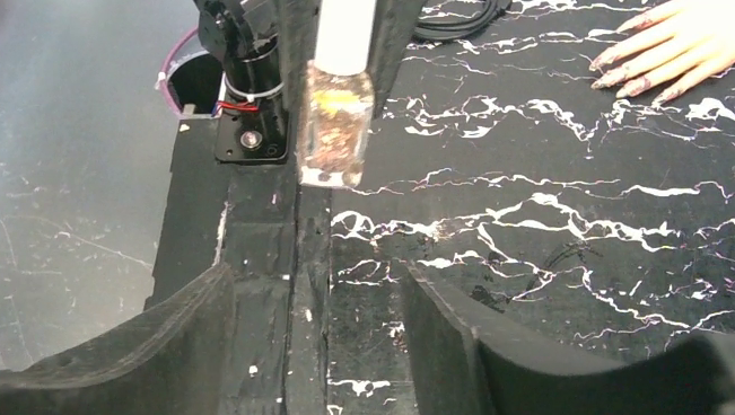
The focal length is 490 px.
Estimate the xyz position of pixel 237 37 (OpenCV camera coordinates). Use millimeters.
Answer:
(-108, -140, 396)

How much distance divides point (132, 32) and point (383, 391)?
0.484 metres

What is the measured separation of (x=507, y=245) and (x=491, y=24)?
267mm

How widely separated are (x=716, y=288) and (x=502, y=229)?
0.530 feet

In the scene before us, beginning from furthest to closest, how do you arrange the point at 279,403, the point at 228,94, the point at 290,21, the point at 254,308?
the point at 228,94, the point at 254,308, the point at 279,403, the point at 290,21

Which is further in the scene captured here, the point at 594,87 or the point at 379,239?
the point at 594,87

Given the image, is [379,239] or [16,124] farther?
[16,124]

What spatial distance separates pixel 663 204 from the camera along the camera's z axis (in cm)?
43.2

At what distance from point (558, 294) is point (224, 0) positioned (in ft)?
1.132

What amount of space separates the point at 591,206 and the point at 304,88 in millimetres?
348

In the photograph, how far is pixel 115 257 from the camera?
0.405 metres

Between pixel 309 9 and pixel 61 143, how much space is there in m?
0.439

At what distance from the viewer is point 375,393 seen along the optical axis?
0.354 metres

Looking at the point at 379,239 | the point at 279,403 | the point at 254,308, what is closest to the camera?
the point at 279,403

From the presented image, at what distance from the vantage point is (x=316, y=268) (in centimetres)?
40.5

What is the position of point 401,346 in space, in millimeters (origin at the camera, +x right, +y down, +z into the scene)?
(5, 23, 81)

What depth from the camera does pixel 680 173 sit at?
0.448 meters

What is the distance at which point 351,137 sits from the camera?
15.3 centimetres

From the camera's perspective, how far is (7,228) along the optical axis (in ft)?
1.376

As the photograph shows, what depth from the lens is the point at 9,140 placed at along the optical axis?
470 mm

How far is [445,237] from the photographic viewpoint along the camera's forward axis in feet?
1.368

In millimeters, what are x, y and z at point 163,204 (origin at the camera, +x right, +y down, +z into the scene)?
(-187, -2, 431)
